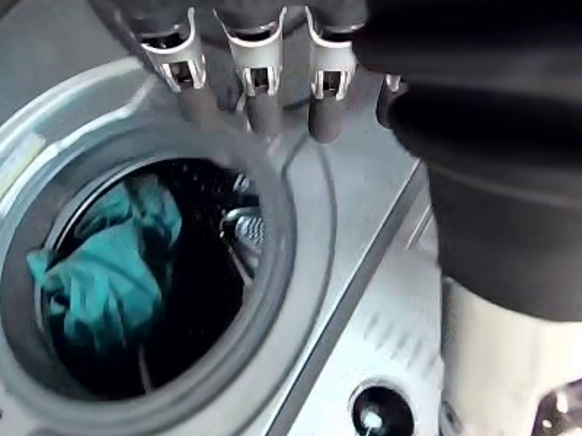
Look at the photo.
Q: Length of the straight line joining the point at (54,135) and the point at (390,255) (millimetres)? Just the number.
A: 383
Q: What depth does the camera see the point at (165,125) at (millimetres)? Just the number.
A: 463
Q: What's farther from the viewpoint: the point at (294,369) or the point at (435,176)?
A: point at (294,369)
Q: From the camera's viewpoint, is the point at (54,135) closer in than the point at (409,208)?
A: nope
